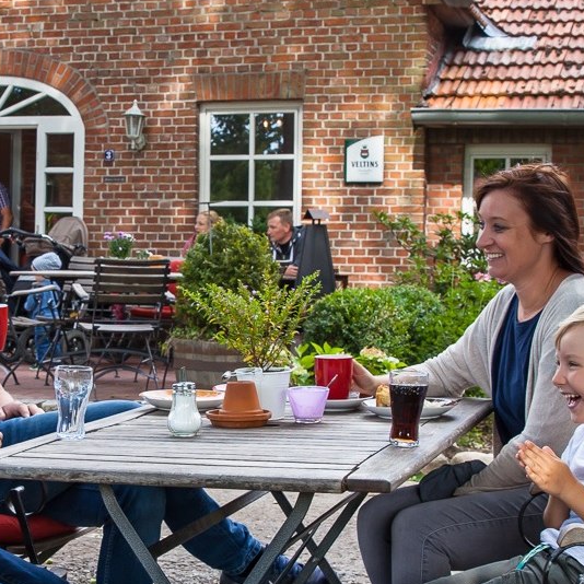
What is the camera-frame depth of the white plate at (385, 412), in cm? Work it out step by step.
Opposite edges: (360, 405), (455, 406)
Physical size parallel to the image plane ≈ 28.1 cm
Apparent size = sqrt((455 - 360)^2 + (406 - 405)^2) = 95 px
Focal length ≈ 1420 px
Distance from the camera = focal length * physical size / apparent size = 1420 * 28.1 / 95 = 420.0 cm
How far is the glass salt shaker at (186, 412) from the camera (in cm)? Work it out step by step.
Opposite edges: (184, 381), (184, 436)
Physical size parallel to the image plane ≈ 14.6 cm
Apparent size = 436 - 381 = 55 px
Distance from the camera = focal length * physical size / apparent size = 1420 * 14.6 / 55 = 376.9 cm
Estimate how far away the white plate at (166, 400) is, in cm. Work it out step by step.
Opposite edges: (140, 398), (222, 401)
Physical size parallel to the image plane ≈ 25.1 cm
Apparent size = sqrt((222 - 140)^2 + (401 - 398)^2) = 82 px
Distance from the camera = focal length * physical size / apparent size = 1420 * 25.1 / 82 = 434.7 cm
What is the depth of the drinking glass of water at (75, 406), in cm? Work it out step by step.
Opposite edges: (73, 365), (73, 439)
Physical size parallel to the image plane ≈ 19.9 cm
Apparent size = 439 - 365 = 74 px
Distance from the camera = focal length * physical size / apparent size = 1420 * 19.9 / 74 = 381.9 cm
